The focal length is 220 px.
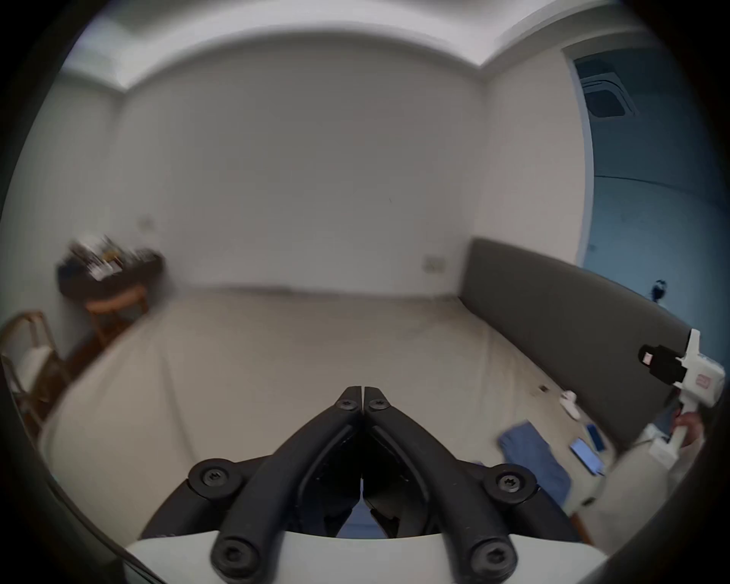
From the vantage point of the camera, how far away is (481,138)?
3.730ft

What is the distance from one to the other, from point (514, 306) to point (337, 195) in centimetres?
120.2

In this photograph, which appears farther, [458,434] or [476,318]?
[476,318]

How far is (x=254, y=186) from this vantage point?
3.554ft

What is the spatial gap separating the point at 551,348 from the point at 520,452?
606 mm

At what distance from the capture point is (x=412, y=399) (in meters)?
0.607

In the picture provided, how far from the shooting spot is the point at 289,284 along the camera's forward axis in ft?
4.340

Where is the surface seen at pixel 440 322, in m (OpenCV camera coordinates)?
(0.406, 0.162, 1.124)

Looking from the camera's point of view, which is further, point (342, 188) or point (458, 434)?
point (342, 188)

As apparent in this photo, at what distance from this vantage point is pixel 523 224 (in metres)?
1.012

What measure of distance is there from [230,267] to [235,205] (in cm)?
40.2

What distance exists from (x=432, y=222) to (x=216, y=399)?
1426 mm

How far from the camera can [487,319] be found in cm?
124.8

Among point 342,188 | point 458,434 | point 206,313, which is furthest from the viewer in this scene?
point 342,188

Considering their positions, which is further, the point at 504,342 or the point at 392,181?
the point at 392,181

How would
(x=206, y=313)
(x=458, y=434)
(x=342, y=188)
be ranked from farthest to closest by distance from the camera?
(x=342, y=188)
(x=206, y=313)
(x=458, y=434)

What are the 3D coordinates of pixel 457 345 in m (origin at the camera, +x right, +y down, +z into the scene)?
(0.420, 0.241, 0.916)

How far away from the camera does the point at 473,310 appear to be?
4.383ft

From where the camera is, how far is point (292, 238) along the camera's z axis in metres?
1.229

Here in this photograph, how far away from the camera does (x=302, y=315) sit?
1.059 m

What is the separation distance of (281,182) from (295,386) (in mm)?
1097

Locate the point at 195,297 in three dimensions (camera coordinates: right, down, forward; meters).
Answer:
(-1.050, 0.029, 1.075)

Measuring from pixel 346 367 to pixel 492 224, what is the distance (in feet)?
4.366
